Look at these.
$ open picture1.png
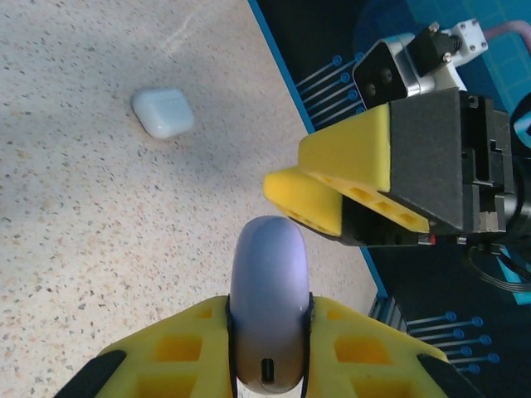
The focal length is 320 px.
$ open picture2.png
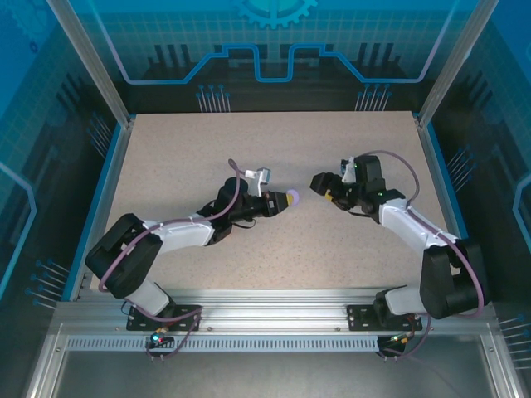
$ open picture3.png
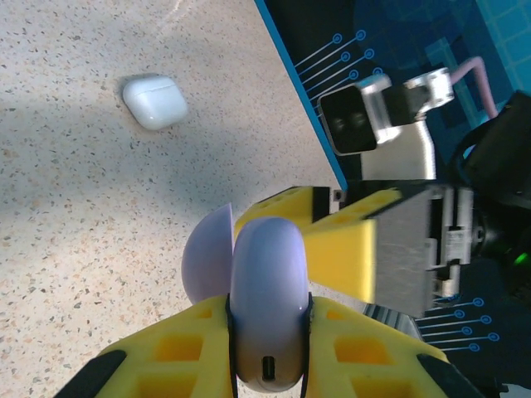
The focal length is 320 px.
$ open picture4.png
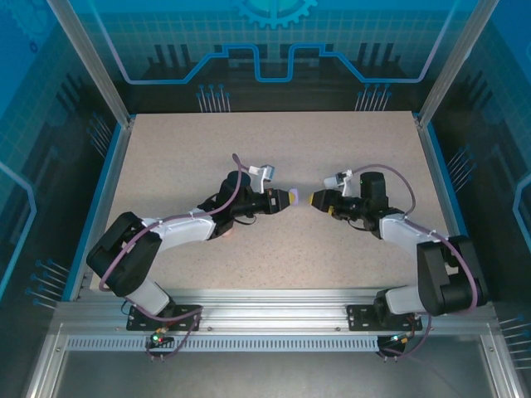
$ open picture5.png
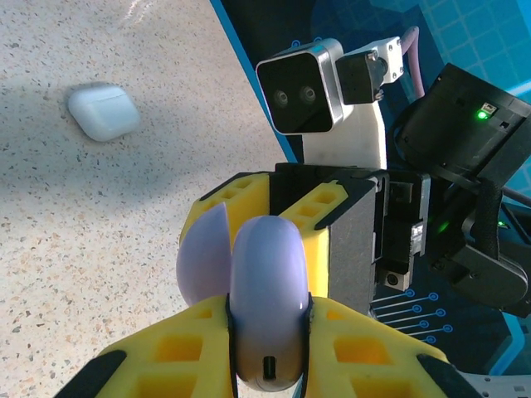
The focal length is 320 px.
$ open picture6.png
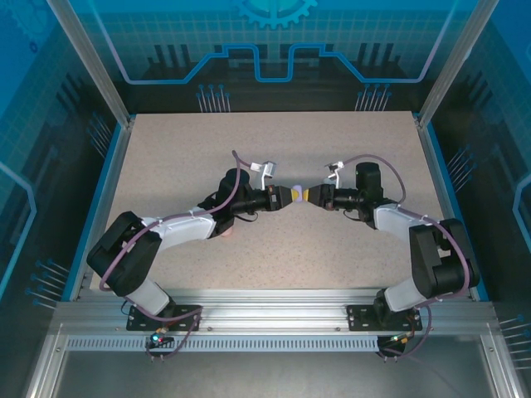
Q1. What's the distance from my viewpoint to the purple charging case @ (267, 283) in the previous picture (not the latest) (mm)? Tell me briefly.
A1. 75 millimeters, roughly.

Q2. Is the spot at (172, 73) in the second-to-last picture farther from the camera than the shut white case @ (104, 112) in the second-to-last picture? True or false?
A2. true

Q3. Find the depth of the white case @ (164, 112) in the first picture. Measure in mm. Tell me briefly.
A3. 282 millimeters, roughly.

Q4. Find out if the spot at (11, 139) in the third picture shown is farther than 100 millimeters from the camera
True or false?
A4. true

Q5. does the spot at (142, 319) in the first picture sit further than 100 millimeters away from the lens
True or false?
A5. true

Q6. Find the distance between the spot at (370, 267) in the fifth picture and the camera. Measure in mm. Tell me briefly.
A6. Its depth is about 144 millimeters.

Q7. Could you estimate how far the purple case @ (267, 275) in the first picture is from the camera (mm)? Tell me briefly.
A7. The camera is 77 millimeters from the purple case @ (267, 275) in the first picture.

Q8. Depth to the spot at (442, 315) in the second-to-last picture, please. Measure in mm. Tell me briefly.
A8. 627 millimeters from the camera.

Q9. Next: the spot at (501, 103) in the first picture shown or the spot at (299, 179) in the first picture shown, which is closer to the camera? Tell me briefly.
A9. The spot at (299, 179) in the first picture shown, it seems.

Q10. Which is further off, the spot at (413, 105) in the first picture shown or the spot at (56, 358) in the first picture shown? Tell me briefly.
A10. The spot at (56, 358) in the first picture shown sits farther back.

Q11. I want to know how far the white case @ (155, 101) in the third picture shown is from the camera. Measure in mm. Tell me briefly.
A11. The depth is 273 millimeters.

